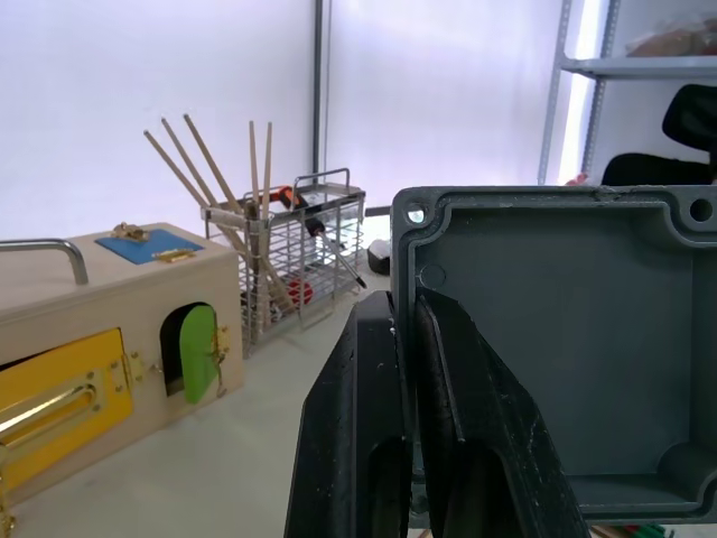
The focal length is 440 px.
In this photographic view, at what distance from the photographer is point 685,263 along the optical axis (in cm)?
10.5

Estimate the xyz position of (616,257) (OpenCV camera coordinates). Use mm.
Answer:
(62, -2, 105)

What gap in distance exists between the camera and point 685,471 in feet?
0.336

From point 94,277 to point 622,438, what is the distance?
1.001 feet

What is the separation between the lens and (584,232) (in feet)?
0.340

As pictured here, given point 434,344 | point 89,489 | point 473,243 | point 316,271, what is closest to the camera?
point 434,344

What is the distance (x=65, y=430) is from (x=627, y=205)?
324mm

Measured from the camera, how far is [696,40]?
46.11 inches

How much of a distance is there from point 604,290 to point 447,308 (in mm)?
49

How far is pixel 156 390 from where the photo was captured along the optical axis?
1.069 ft

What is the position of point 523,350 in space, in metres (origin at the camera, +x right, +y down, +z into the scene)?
(0.040, 0.020, 0.107)

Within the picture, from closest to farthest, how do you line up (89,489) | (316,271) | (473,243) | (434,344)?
1. (434,344)
2. (473,243)
3. (89,489)
4. (316,271)

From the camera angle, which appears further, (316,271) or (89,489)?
(316,271)

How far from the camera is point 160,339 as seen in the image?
0.320 meters

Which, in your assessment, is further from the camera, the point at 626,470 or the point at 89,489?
the point at 89,489

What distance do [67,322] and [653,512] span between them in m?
0.299

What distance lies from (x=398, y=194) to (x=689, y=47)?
5.001 feet

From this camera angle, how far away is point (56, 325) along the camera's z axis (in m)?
0.264

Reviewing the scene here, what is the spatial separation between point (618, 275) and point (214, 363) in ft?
1.044

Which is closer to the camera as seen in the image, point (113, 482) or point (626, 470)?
point (626, 470)

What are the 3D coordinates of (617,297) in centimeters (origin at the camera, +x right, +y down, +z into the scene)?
(6.3, 0.8, 10.6)

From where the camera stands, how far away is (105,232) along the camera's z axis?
1.244ft

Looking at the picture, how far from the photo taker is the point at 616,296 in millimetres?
106
